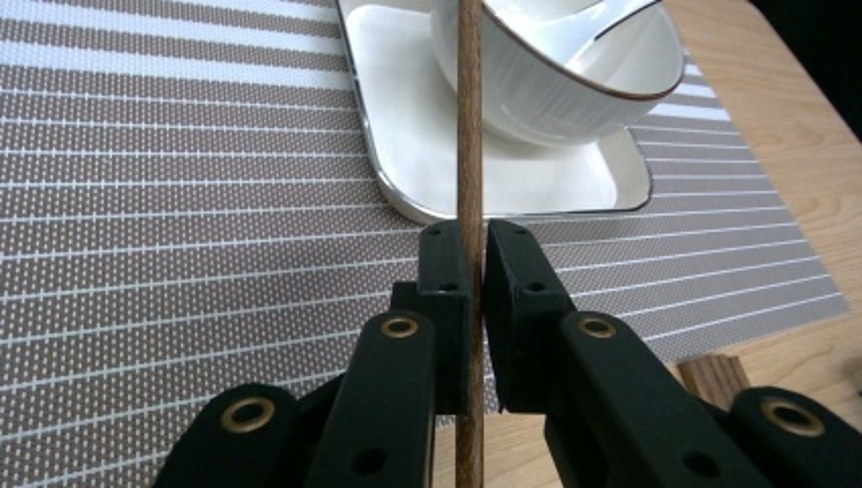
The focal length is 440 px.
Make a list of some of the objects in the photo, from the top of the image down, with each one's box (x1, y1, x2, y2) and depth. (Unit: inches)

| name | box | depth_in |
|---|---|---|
| white bowl | [431, 0, 685, 146] | 6.1 |
| white rectangular tray | [337, 0, 651, 224] | 8.3 |
| striped woven placemat | [0, 0, 846, 486] | 6.1 |
| brown wooden block | [677, 354, 750, 411] | 7.9 |

